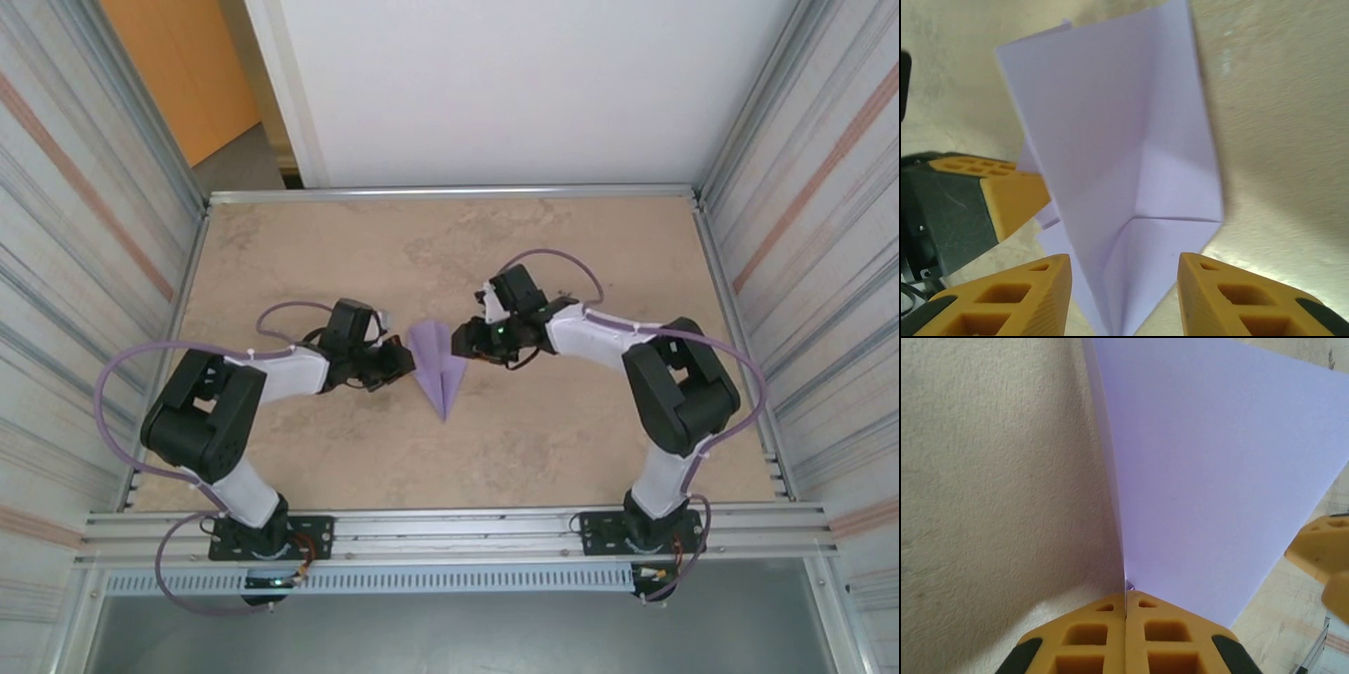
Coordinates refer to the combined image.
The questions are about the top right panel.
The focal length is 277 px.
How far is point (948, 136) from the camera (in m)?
0.32
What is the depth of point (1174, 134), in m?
0.13
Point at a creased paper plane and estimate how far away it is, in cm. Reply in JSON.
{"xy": [1111, 140], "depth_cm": 13.2}
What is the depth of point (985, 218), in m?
0.14
